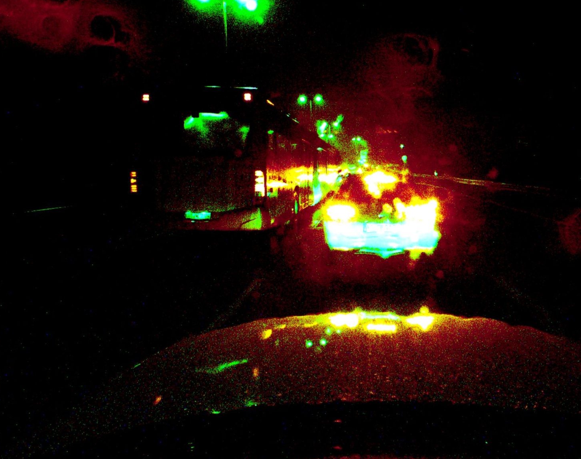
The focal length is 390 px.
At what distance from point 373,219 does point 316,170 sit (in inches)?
366

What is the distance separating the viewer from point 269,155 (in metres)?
7.42

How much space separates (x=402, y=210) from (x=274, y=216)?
3.13 meters

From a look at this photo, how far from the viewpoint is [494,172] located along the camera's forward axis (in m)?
27.0

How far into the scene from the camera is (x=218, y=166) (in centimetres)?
736

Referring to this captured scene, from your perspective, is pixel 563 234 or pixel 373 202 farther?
pixel 563 234

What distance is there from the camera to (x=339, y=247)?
5.37 meters

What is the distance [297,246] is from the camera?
25.8 ft

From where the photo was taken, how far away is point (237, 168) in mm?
7315

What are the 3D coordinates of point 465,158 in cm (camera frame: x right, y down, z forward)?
(1667, -654, 3465)

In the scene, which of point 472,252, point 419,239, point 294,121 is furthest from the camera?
point 294,121

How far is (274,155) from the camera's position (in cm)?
777

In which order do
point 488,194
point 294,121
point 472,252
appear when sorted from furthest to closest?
point 488,194 → point 294,121 → point 472,252

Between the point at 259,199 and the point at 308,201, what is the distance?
16.7 feet

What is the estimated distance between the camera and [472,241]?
24.6 ft

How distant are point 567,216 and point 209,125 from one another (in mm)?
9589

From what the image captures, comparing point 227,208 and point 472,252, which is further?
point 227,208

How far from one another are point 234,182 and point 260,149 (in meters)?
0.77

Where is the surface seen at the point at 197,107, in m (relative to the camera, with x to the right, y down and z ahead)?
(-1.70, -2.18, 7.24)

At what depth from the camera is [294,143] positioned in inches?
400

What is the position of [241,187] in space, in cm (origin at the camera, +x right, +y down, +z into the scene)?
(-89, -77, 735)

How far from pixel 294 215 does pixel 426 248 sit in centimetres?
533

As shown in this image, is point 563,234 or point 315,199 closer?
point 563,234
